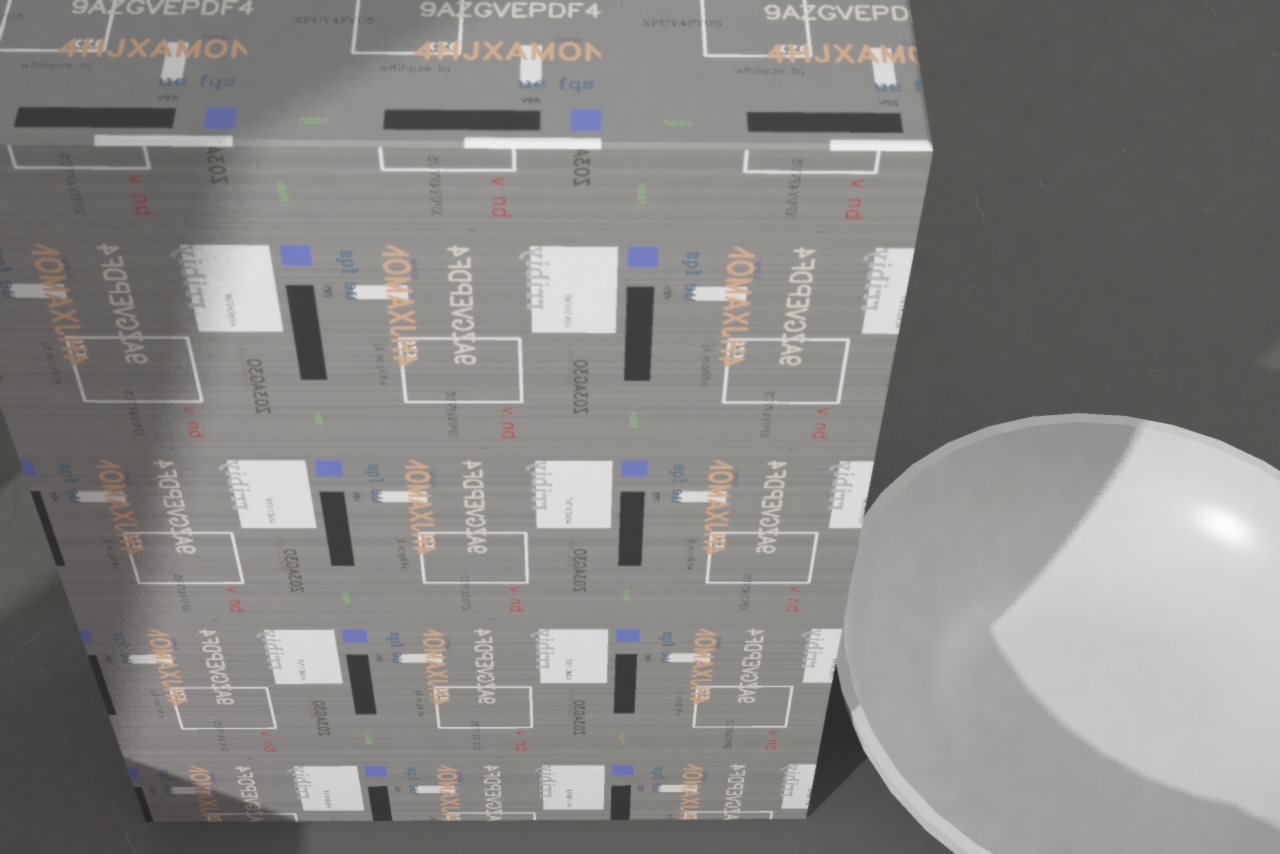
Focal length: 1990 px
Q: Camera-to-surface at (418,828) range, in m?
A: 0.490 metres
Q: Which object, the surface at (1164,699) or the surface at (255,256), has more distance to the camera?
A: the surface at (1164,699)
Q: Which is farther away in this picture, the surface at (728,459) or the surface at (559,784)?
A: the surface at (559,784)
